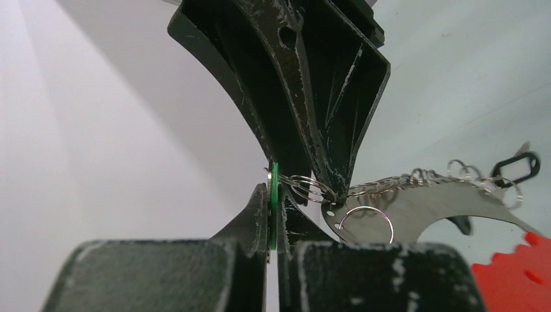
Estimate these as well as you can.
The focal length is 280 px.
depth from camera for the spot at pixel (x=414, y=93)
roughly 51.5 centimeters

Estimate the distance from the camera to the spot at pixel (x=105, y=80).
roughly 66.6 centimeters

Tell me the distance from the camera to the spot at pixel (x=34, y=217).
roughly 53.3 centimeters

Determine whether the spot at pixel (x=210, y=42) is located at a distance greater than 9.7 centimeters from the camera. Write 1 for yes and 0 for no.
1

